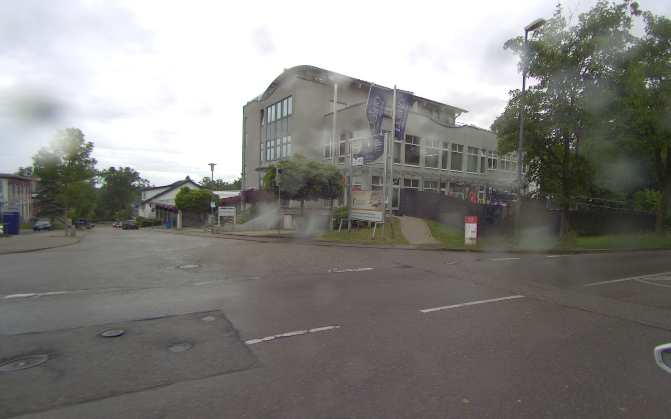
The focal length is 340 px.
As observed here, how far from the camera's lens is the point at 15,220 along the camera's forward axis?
26130mm

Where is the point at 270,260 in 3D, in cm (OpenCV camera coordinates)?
(-177, 123, 904)

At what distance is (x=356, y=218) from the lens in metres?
21.0

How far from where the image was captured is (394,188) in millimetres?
29174

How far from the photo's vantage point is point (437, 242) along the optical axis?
13322mm

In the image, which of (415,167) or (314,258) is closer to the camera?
(314,258)

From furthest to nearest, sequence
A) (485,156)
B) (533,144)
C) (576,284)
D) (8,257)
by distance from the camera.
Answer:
1. (485,156)
2. (533,144)
3. (8,257)
4. (576,284)

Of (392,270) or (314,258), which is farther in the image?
(314,258)

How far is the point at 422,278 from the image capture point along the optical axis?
752 cm

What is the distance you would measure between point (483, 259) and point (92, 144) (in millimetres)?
29378

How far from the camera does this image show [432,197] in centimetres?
2278

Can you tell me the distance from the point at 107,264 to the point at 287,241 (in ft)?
23.4

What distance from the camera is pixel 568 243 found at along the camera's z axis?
14286 millimetres

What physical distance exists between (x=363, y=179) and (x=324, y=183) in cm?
933

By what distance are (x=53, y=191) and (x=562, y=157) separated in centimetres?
7147

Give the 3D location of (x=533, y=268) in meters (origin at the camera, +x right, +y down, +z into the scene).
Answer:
(5.12, 1.42, 9.02)

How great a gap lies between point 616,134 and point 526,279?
15.3 m

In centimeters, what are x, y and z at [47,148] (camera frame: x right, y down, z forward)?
(-2071, -434, 2449)

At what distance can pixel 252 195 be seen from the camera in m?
28.2

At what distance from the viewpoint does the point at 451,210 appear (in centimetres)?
2142

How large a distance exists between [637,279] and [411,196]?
1663 cm

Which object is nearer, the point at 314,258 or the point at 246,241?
the point at 314,258

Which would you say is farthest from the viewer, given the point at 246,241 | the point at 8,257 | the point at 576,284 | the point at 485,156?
the point at 485,156
